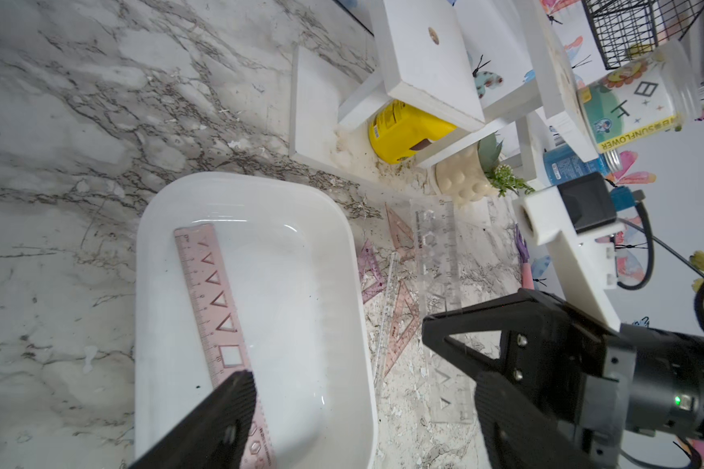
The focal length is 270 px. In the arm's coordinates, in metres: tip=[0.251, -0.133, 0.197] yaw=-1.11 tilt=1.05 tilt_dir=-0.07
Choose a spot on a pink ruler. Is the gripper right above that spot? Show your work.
Pink ruler: at (224, 348)
Going straight down, the gripper lands at: (216, 362)
Gap right in the image: about 0.005 m
Gap up in the image: about 0.011 m
Image right, in the arm's axes = (cos(yaw), sin(yaw)) = (cos(-1.11), sin(-1.11)) = (0.445, -0.896)
Image up, in the arm's axes = (-sin(yaw), cos(yaw)) = (0.896, 0.445)
Move = gap right * image right + gap up * image up = 0.005 * (0.445, -0.896) + 0.011 * (0.896, 0.445) = (0.012, 0.000) m
New position = tip + move = (0.251, -0.133) + (0.012, 0.000) = (0.263, -0.133) m
Length of the move = sqrt(0.012^2 + 0.000^2) = 0.012 m
Lined up (within 0.02 m)? 0.012 < 0.02, so yes
